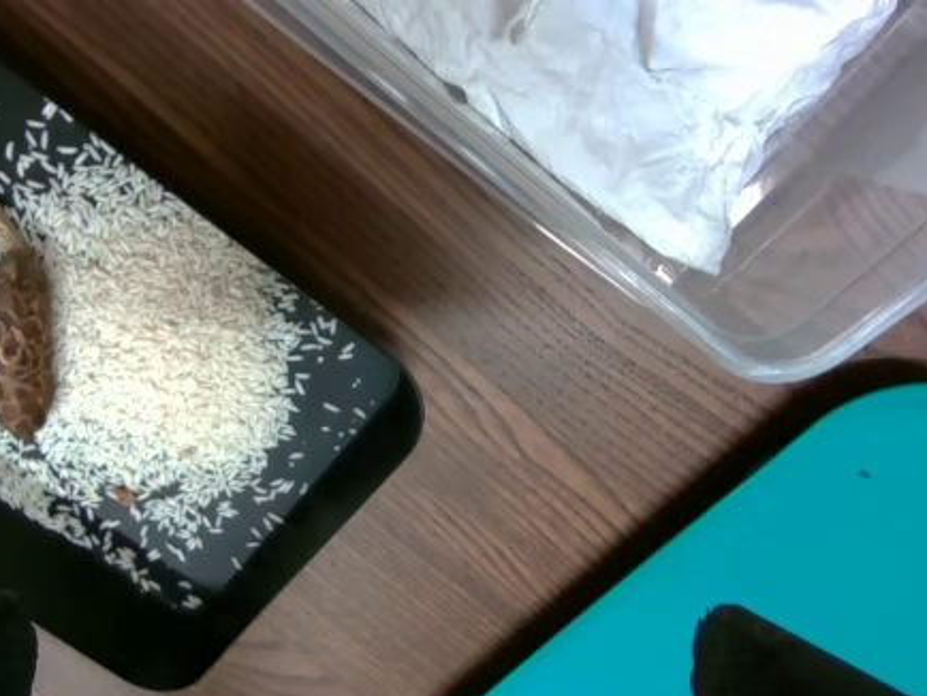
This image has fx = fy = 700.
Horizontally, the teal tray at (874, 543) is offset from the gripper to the right.
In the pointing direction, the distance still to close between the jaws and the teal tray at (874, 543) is 15 centimeters.
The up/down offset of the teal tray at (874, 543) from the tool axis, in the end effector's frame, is 11 centimeters down.
